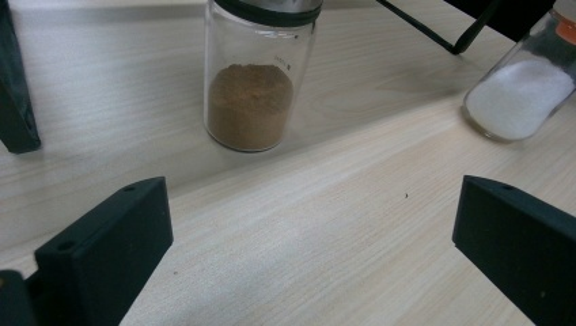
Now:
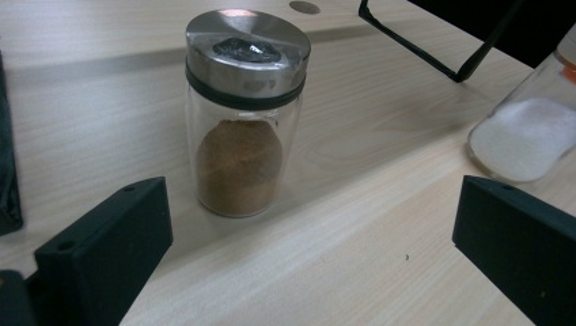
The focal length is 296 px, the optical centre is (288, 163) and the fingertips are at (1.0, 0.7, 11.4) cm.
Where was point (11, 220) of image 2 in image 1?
[30, 139]
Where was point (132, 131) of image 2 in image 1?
[143, 72]
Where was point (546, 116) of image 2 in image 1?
[539, 75]
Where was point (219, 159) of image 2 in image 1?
[232, 93]
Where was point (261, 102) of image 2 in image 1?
[282, 17]
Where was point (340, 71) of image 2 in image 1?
[344, 36]
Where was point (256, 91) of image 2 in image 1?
[278, 4]
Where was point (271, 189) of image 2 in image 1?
[281, 123]
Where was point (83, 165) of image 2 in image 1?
[96, 98]
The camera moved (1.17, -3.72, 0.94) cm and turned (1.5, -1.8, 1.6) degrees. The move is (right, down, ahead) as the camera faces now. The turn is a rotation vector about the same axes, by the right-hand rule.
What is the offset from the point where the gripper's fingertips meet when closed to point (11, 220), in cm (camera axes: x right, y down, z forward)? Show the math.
Match in image 1: (30, 139)
Lens distortion: small
Corrected for the turn = (30, 139) rotated by (-1.5, 1.8, -1.6) degrees = (46, 154)
Parallax in y = 154 − 220 = -66 px
Pixels from centre = 154 − 163 = -9 px
Depth = (focal length × move down − pixels from centre × move ahead) ÷ parallax = (296 × (-3.72) − (-9) × 0.94) ÷ (-66) = (-1101.12 − (-8.46)) ÷ (-66) = -1092.66 ÷ (-66) = 16.6 cm
Right of the camera ≈ -15.7 cm
Down from the camera ≈ 3.2 cm
From the fingertips = (right, down, depth) − fingertips = (-15.7, 3.2, 16.6) − (1.0, 0.7, 11.4) = (-16.7, 2.5, 5.2) cm
Would the fingertips close on that exact spot? no
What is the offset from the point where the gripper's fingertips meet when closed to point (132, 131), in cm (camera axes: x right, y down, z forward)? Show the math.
Match in image 1: (143, 72)
Lens distortion: small
Corrected for the turn = (143, 72) rotated by (-1.5, 1.8, -1.6) degrees = (153, 86)
Parallax in y = 86 − 131 = -45 px
Pixels from centre = 86 − 163 = -77 px
Depth = (focal length × move down − pixels from centre × move ahead) ÷ parallax = (296 × (-3.72) − (-77) × 0.94) ÷ (-45) = (-1101.12 − (-72.38)) ÷ (-45) = -1028.74 ÷ (-45) = 22.9 cm
Right of the camera = (x − centre x) × depth ÷ focal length = (132 − 288) × 22.9 ÷ 296 = -12.1 cm
Down from the camera = (y − centre y) × depth ÷ focal length = (131 − 163) × 22.9 ÷ 296 = -2.5 cm
From the fingertips = (right, down, depth) − fingertips = (-12.1, -2.5, 22.9) − (1.0, 0.7, 11.4) = (-13.1, -3.2, 11.5) cm
Would the fingertips close on that exact spot? no
